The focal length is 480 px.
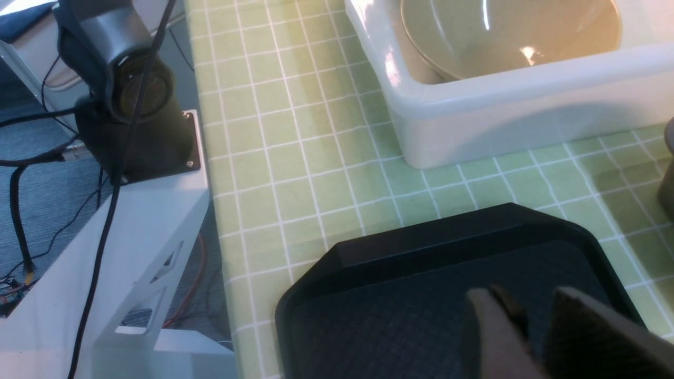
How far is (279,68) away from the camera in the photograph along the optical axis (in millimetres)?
578

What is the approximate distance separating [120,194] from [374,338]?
1.031ft

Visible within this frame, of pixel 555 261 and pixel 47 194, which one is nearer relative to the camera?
pixel 555 261

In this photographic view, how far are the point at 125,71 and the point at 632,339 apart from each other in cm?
40.8

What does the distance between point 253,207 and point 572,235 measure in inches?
11.90

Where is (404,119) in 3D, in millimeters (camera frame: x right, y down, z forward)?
(49, -67, 402)

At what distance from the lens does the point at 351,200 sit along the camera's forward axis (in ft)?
1.577

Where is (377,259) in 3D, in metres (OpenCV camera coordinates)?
(0.028, 0.053, 0.413)

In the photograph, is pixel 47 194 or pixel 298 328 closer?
pixel 298 328

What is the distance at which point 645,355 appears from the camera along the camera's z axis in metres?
0.079

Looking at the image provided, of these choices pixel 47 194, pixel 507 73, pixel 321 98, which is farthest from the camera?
pixel 47 194

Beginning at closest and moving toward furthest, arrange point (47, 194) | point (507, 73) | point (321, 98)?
1. point (507, 73)
2. point (321, 98)
3. point (47, 194)

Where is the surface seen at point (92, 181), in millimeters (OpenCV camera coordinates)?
(-715, -49, 1353)

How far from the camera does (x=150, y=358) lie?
0.577 m

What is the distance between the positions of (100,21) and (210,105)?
182 mm

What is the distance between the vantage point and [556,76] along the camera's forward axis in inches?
14.14

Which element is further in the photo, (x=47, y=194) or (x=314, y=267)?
(x=47, y=194)

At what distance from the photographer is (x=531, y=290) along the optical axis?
1.368 feet

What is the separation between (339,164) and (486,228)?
0.166m

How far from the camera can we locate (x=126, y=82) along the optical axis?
0.401 metres

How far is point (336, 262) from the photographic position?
416 millimetres

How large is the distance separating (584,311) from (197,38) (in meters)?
0.613

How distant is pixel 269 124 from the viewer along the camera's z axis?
1.758 feet
